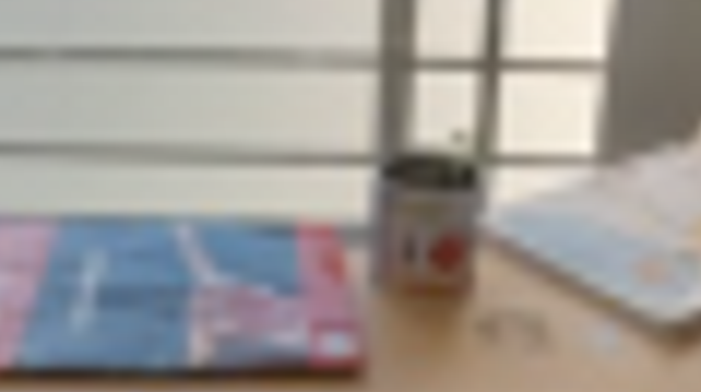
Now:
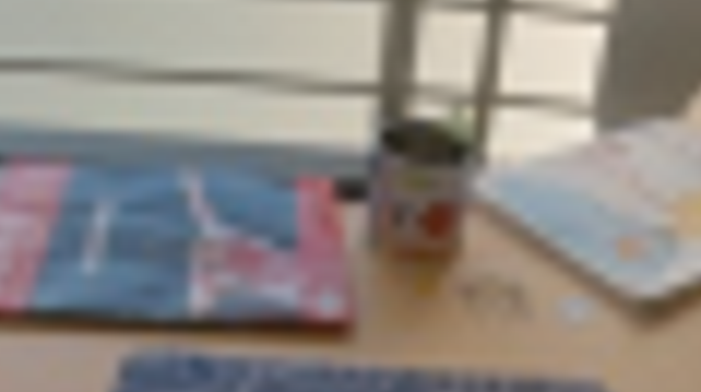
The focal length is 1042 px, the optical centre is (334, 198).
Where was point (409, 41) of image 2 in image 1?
[402, 105]
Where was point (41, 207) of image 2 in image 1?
[28, 265]
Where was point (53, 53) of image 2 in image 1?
[43, 138]
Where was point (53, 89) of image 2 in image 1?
[44, 175]
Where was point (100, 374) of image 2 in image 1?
out of view
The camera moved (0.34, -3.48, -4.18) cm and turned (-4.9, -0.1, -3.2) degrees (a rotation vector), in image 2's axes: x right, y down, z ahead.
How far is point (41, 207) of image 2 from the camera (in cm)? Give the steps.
In image 1: (28, 265)
Lens distortion: too large to triangulate
Depth by eye ≈ 77.1 cm
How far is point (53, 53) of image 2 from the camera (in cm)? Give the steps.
In image 1: (43, 138)
Lens distortion: too large to triangulate
Depth by eye ≈ 222.3 cm
